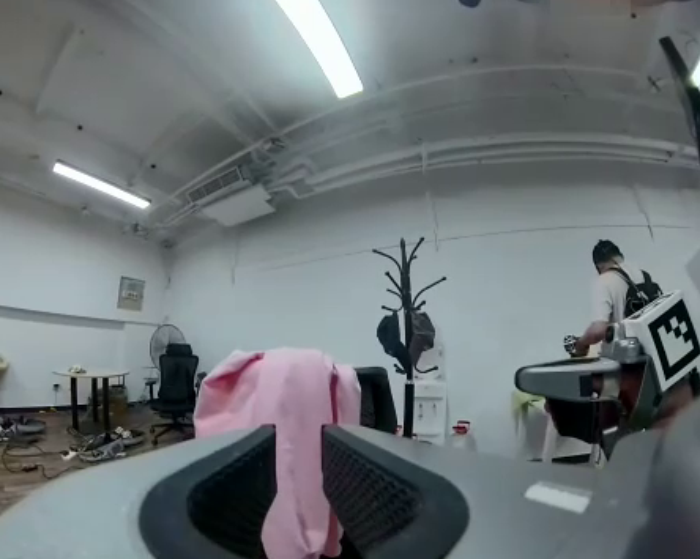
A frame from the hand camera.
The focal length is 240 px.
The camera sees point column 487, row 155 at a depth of 7 feet.
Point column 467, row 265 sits 8 feet from the camera.
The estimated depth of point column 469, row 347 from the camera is 7 feet.
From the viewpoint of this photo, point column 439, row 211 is 8 feet away.
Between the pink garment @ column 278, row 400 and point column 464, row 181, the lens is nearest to the pink garment @ column 278, row 400.
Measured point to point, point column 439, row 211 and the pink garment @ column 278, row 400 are 9 feet apart.
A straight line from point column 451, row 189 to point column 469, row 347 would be 5 feet long.
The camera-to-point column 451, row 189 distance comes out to 8 feet.
